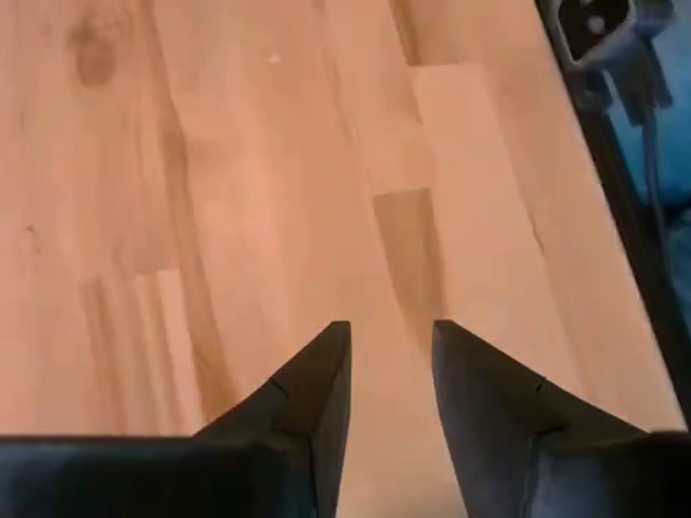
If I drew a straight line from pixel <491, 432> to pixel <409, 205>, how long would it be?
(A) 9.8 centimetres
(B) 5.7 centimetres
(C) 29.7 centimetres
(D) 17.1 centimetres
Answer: (D)
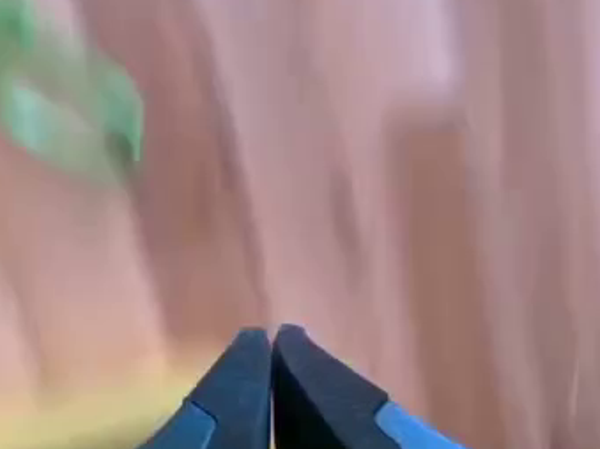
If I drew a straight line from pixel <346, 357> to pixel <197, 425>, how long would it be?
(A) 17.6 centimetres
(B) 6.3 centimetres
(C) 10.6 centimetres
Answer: (A)
